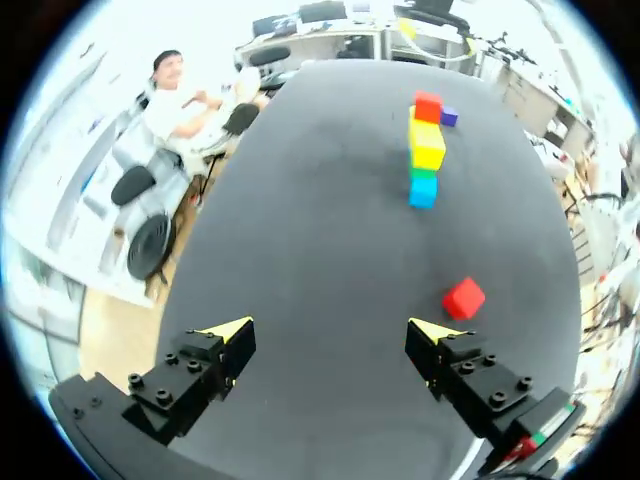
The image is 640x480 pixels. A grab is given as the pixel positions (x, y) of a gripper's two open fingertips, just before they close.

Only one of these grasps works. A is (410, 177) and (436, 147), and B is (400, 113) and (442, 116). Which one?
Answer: B

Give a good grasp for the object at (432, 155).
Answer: [[412, 109], [454, 145]]

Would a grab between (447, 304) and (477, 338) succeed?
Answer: No

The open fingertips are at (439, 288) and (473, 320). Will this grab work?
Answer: Yes

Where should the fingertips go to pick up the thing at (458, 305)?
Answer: [[448, 272], [468, 331]]

